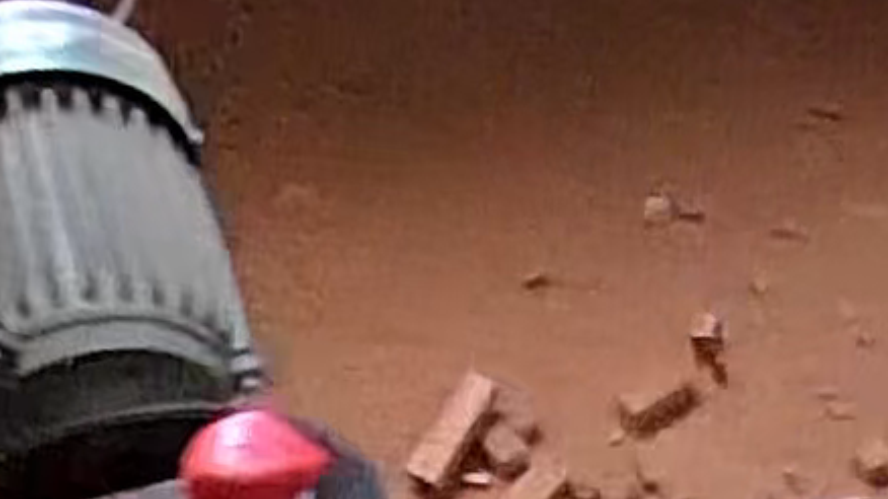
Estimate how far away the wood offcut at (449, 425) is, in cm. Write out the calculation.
Endpoints: (489, 378), (419, 487)
Actual size ≈ 15.0 cm
Size in the image = √((489 − 419)² + (487 − 378)²) = 130 px
Focal length ≈ 1440 px
Distance = focal length × actual size / size in the image = 1440 × 15.0 / 130 = 166.2 cm
